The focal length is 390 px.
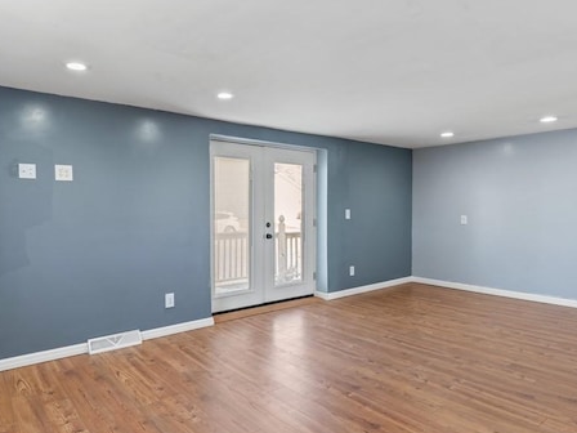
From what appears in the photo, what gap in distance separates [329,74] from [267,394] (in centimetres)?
239

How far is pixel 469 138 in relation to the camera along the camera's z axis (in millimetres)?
6010

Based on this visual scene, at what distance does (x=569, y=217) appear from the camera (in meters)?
5.35

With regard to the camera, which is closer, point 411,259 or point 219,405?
point 219,405

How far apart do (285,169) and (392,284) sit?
282cm

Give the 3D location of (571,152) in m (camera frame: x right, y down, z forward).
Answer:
(3.58, -0.80, 5.36)

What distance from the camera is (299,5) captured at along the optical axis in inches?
79.7

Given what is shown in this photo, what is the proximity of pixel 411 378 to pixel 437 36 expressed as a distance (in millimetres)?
2380

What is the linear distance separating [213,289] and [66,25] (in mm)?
3191

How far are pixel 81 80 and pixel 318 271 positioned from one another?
3.90 meters

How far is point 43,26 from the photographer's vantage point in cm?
213

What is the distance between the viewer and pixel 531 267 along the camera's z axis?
5.67 metres

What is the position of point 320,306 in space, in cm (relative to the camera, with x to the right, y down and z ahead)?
(41, 120, 526)

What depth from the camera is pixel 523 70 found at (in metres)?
3.07

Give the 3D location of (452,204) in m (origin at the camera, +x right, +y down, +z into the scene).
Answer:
(2.61, -0.18, 6.55)

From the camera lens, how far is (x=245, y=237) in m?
4.91

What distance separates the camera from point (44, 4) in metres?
1.91

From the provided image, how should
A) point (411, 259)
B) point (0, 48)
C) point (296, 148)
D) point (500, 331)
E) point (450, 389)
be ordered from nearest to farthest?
point (0, 48) < point (450, 389) < point (500, 331) < point (296, 148) < point (411, 259)

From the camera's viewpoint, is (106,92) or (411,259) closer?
(106,92)

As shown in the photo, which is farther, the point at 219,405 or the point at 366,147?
the point at 366,147

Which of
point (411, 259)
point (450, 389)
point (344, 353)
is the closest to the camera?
point (450, 389)

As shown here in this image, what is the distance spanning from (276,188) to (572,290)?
403cm

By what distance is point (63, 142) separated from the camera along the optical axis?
340cm
